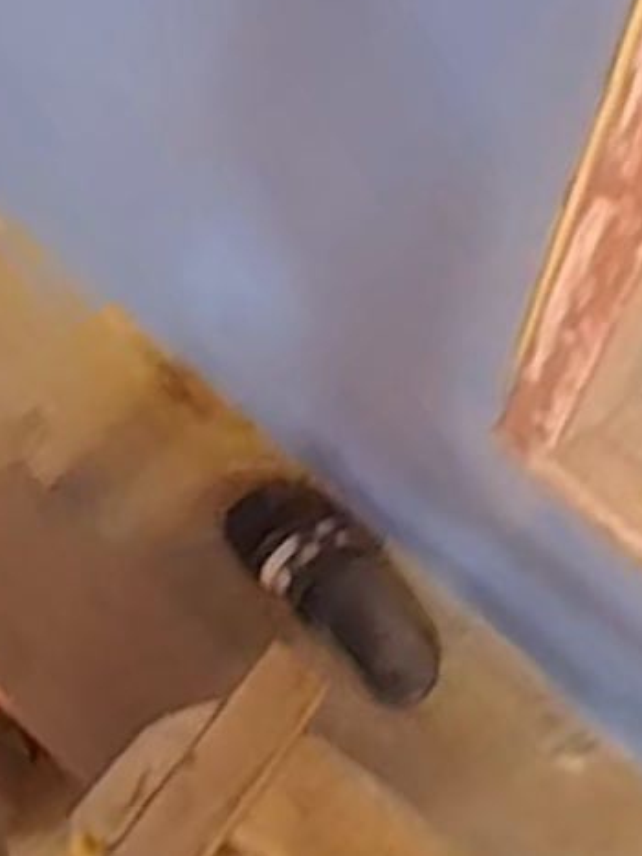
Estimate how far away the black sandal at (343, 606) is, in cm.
135.4
